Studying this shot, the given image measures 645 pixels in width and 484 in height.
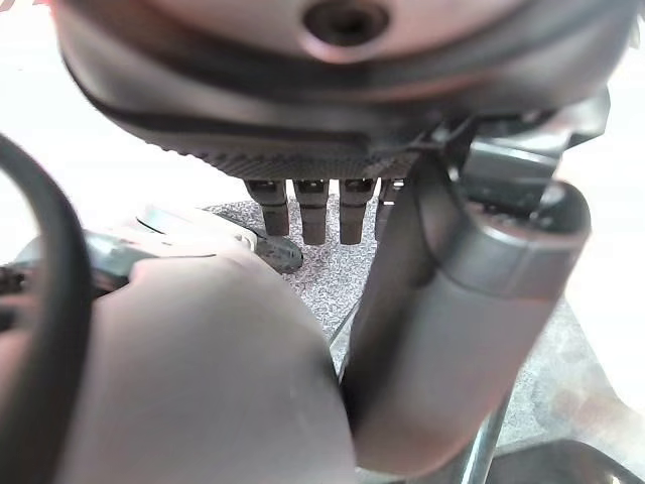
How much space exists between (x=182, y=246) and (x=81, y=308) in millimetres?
28

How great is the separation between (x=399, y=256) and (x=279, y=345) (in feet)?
0.127

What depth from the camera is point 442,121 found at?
0.179 feet

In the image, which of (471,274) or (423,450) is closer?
(471,274)

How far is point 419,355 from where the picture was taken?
0.230 feet

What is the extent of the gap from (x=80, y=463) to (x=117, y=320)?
0.026m

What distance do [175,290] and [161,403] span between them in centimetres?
2.5

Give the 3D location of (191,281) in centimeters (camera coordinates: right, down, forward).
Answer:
(-3.6, 0.6, 7.6)

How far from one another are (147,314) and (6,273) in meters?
0.072

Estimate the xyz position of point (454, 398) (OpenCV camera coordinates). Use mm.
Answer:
(28, 35, 74)

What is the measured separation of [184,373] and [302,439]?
0.030 m

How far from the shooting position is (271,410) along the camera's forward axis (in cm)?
6.9

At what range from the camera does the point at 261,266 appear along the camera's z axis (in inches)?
3.58

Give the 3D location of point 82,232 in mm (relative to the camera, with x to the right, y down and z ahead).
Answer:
(-57, -5, 68)

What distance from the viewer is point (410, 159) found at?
6.7cm

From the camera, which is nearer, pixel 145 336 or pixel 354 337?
pixel 145 336

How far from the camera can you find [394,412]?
83mm

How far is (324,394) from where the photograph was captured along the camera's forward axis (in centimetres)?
8.2

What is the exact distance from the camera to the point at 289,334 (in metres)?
0.083

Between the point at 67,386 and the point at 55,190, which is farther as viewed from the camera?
the point at 55,190

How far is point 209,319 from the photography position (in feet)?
0.236
